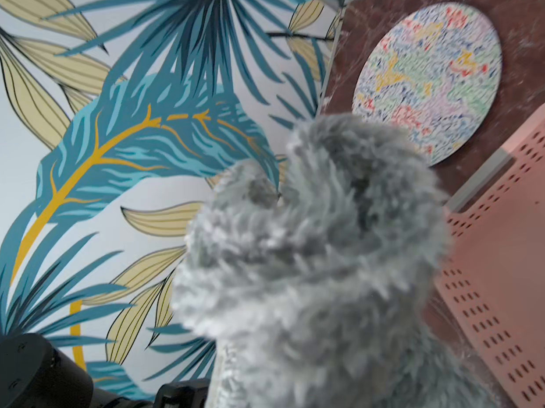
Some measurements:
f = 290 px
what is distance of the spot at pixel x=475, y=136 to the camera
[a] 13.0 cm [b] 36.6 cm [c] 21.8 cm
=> b
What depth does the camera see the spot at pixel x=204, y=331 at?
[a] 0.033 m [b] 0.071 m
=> b
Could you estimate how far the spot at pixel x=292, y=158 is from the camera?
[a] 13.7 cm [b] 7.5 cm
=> b
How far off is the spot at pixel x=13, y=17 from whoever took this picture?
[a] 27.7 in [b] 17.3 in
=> b
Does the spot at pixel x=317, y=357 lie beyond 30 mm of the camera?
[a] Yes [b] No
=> a
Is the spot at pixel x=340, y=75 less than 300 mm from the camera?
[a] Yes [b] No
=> b
